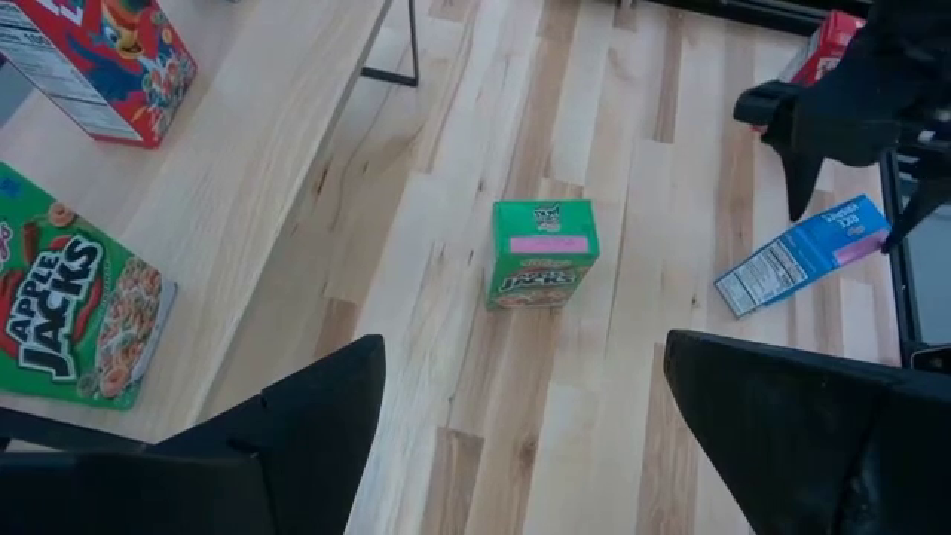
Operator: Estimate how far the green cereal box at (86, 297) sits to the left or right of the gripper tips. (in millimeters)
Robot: 183 mm to the left
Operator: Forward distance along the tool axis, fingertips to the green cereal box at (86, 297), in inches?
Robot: 3.7 in
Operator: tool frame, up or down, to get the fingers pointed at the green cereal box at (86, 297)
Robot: down
